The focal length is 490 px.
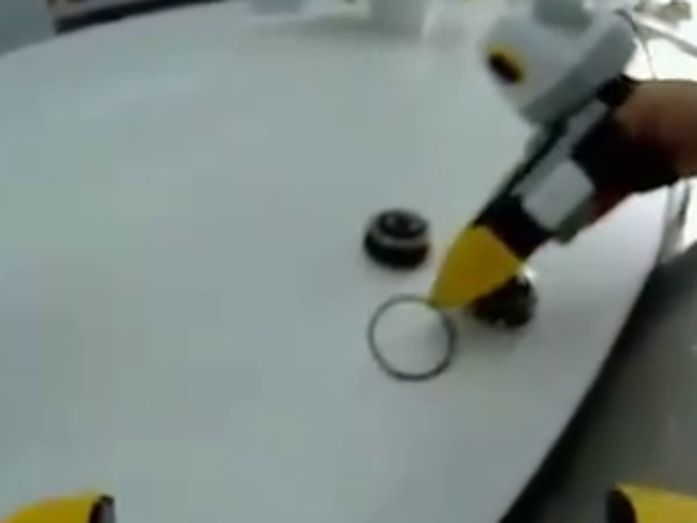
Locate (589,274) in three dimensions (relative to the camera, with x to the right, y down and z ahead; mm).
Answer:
(169, 8, 317)

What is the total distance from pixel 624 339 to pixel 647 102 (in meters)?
0.164

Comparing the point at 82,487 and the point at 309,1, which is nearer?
the point at 82,487

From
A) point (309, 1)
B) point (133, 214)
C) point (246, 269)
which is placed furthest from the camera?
point (309, 1)

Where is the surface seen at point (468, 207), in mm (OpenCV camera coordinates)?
(93, -42, 372)

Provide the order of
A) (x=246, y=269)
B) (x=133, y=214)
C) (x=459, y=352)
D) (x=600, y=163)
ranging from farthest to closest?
(x=133, y=214), (x=246, y=269), (x=459, y=352), (x=600, y=163)

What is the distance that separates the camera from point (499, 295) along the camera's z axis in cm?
26.6

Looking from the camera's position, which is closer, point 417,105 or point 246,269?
point 246,269

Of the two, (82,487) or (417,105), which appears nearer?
(82,487)

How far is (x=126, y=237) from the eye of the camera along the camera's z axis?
12.42 inches

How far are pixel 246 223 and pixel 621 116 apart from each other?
0.246 metres

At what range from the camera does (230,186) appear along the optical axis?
0.375 meters

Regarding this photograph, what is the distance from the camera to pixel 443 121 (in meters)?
0.519

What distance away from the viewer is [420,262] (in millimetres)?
307

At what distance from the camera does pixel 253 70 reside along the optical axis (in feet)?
2.069

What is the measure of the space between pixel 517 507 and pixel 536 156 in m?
0.184

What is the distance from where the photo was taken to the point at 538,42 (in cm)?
21.7

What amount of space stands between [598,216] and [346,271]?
15.4cm

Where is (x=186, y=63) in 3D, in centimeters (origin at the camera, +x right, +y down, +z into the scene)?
(-23.8, -29.1, 65.6)

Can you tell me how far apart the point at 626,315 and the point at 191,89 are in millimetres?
530

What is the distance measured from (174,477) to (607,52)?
285mm

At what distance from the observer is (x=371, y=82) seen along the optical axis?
61.3 cm

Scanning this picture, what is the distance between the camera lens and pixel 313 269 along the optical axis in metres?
0.301
